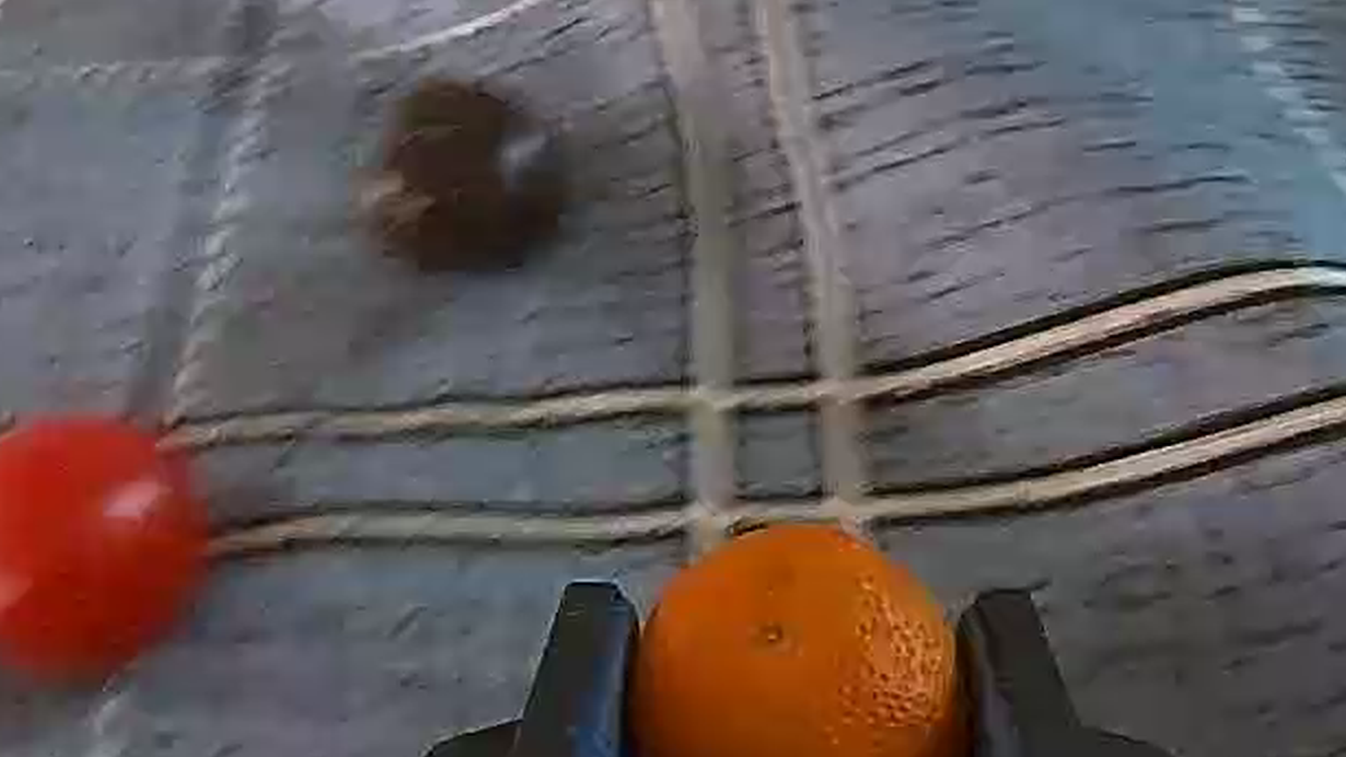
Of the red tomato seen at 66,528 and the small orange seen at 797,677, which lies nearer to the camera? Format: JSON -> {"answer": "small orange"}
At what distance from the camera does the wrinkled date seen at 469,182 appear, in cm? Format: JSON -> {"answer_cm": 16.3}
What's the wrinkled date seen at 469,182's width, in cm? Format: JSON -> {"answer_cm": 2.5}
